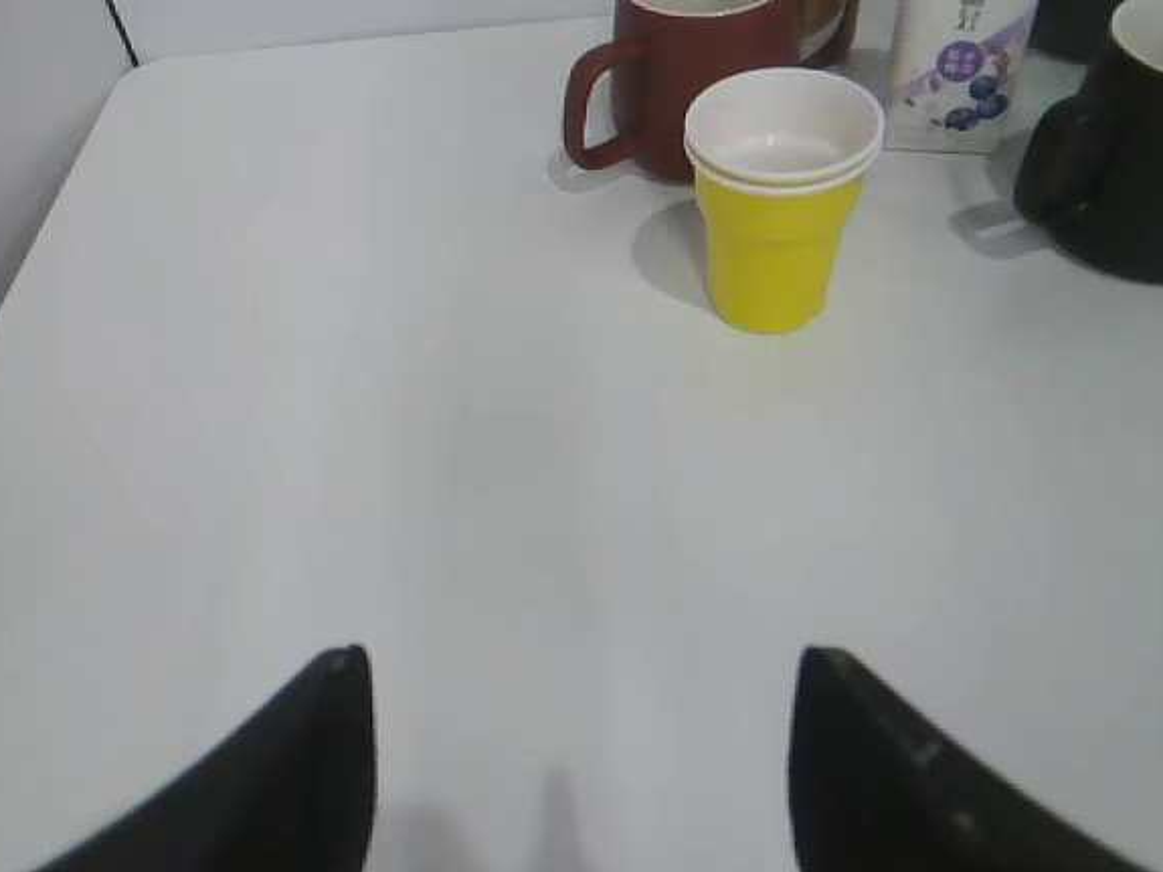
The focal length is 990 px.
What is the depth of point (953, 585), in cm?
31.8
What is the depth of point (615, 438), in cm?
37.4
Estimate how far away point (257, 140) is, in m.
0.540
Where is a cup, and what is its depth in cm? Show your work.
Location: (1109, 181)
Edge pixels: (1108, 41), (1108, 272)
Size in the image = 272 - 41 = 231 px
True size ≈ 8.8 cm
Distance from the camera = focal length × true size / size in the image = 990 × 8.8 / 231 = 37.7 cm
